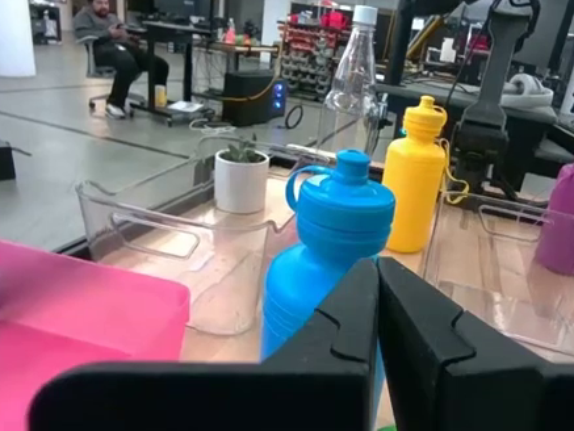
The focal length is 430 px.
how much further does the gripper need to advance to be level with the blue bottle
(in centimeters) Format: JSON
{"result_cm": 7.6}
Sideways adjustment for the blue bottle, in centimeters? Format: JSON Use signs: + is left.
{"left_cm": 0.9}
